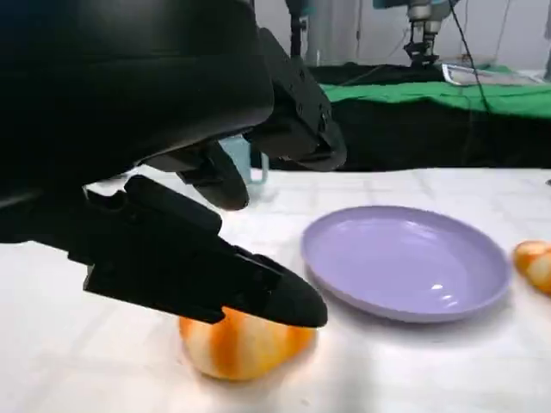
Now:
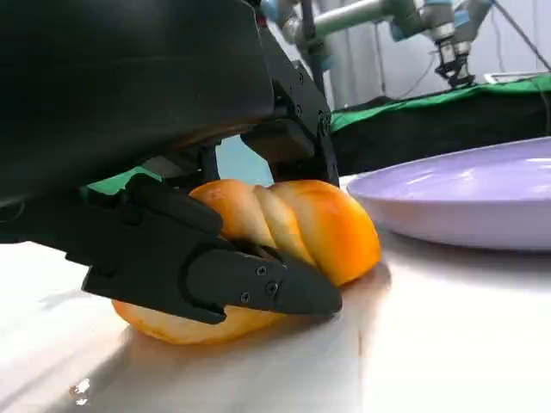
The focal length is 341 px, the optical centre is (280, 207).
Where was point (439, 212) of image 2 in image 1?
[341, 288]
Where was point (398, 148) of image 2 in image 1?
[352, 133]
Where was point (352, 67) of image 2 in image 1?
[330, 13]
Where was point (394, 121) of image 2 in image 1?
[354, 110]
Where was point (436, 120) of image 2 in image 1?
[387, 116]
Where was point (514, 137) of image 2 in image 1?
[443, 144]
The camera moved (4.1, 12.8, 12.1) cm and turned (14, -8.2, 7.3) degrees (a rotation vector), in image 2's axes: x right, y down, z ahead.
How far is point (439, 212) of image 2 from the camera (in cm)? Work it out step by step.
In image 1: (341, 288)
Lens distortion: small
Corrected for the turn = (341, 288) rotated by (-14, 8.2, -7.3) degrees = (419, 376)
Disparity in y = 376 - 212 = 164 px
Pixels from centre = 376 - 207 = 169 px
Depth = (focal length × move down - pixels from centre × move ahead) / disparity = (341 × 12.8 - 169 × 12.1) / 164 = (4364.8 - 2044.9) / 164 = 2319.9 / 164 = 14.1 cm
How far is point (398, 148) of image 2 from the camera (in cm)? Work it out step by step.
In image 1: (352, 133)
Lens distortion: small
Corrected for the turn = (352, 133) rotated by (-14, 8.2, -7.3) degrees = (397, 204)
Disparity in y = 204 - 148 = 56 px
Pixels from centre = 204 - 207 = -3 px
Depth = (focal length × move down - pixels from centre × move ahead) / disparity = (341 × 12.8 - (-3) × 12.1) / 56 = (4364.8 - (-36.3)) / 56 = 4401.1 / 56 = 78.6 cm
